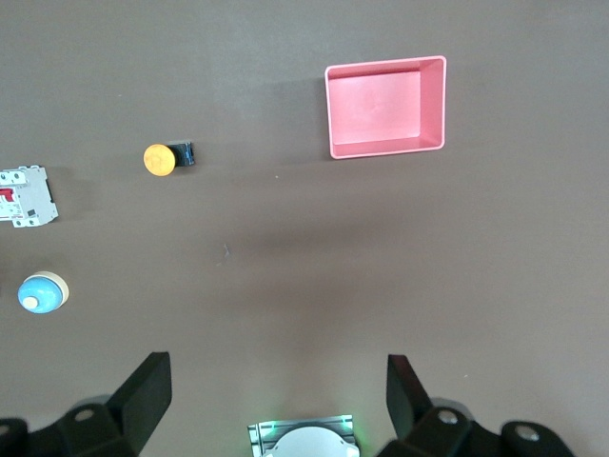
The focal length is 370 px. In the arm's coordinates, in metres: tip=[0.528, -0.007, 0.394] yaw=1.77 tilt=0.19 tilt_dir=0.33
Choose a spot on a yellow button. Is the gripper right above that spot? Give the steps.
Yellow button: at (159, 159)
Spot straight below the gripper: (290, 190)
Offset right in the image ≈ -0.158 m
Offset up in the image ≈ 0.056 m
Image right, in the arm's axes = (cos(yaw), sin(yaw)) = (cos(1.77), sin(1.77)) = (-0.198, 0.980)
Image up, in the arm's axes = (-sin(yaw), cos(yaw)) = (-0.980, -0.198)
Move = offset right × image right + offset up × image up = -0.158 × (-0.198, 0.980) + 0.056 × (-0.980, -0.198) = (-0.024, -0.166) m
Goal = tip + move = (0.528, -0.007) + (-0.024, -0.166) = (0.504, -0.173) m
Length of the move = √((-0.024)² + (-0.166)²) = 0.168 m
Lined up (within 0.02 m)? 0.168 ≥ 0.02, so no
